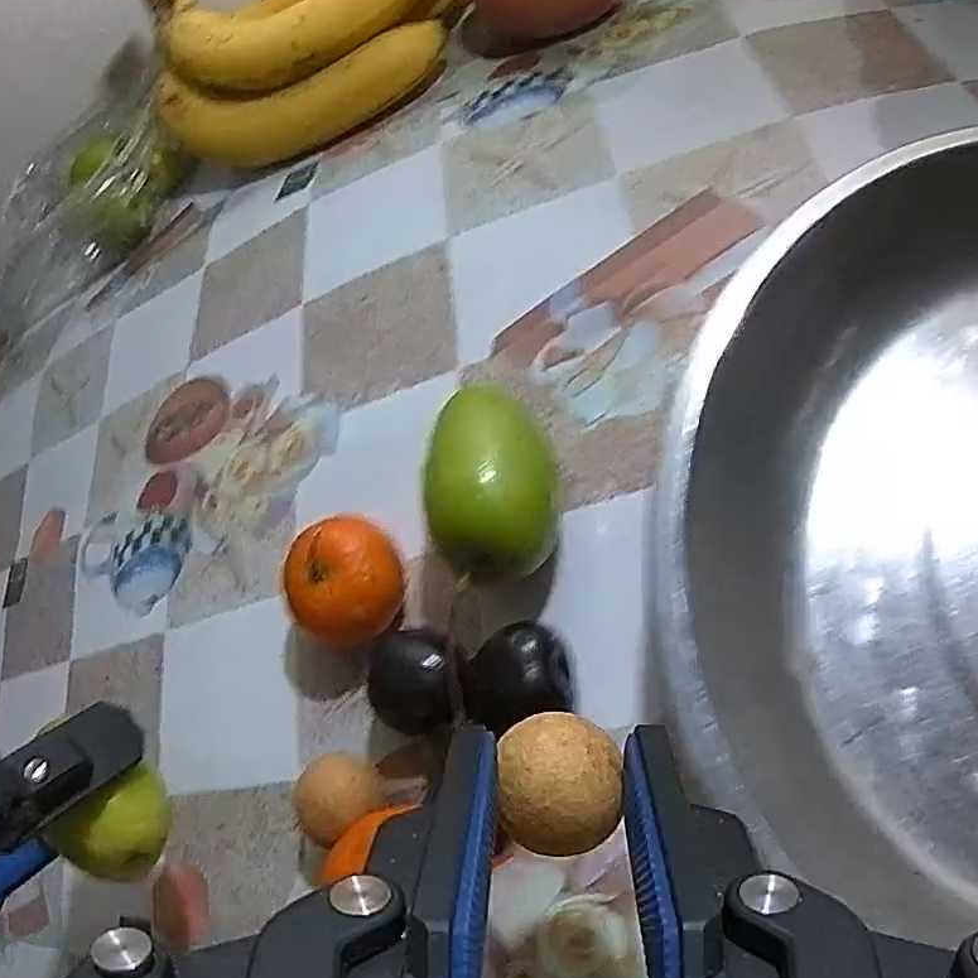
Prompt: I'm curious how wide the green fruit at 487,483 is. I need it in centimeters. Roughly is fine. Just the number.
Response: 3

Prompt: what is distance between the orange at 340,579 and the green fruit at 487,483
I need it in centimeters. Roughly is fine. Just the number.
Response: 5

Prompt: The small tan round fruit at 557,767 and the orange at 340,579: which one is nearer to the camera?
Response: small tan round fruit

